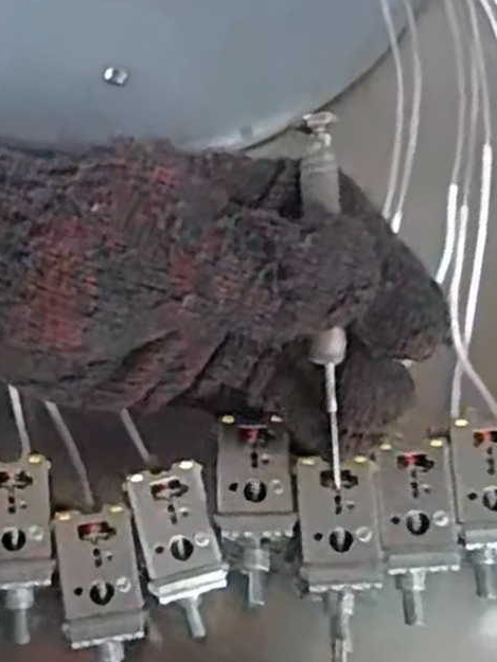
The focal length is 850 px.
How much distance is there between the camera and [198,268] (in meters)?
0.213

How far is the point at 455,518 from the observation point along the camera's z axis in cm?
24.1

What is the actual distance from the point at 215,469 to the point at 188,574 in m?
0.032

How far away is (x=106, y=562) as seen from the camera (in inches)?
9.20

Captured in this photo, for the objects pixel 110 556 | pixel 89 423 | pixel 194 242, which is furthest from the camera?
pixel 89 423

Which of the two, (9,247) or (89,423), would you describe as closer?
(9,247)

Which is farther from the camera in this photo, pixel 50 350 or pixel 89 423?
pixel 89 423

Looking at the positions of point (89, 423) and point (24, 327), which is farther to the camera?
point (89, 423)

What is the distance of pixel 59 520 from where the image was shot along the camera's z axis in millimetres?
237

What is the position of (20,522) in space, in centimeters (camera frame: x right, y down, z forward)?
(-6.6, 5.6, 23.8)

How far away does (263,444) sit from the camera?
25.1 cm

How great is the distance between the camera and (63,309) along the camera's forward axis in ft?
0.718

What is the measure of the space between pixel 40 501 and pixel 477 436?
0.130 m

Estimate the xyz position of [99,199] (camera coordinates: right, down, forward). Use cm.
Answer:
(-3.8, -3.3, 21.7)

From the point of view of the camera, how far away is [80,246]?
21.5cm

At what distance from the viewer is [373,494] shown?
0.239 metres

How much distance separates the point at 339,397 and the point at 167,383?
0.188 feet

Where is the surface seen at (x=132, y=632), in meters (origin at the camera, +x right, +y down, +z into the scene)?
(-0.032, 0.084, 0.226)

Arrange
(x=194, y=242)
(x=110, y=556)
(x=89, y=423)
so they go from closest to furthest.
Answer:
(x=194, y=242)
(x=110, y=556)
(x=89, y=423)

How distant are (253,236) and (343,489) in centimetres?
7.6

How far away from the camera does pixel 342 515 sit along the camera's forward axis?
23.6 centimetres
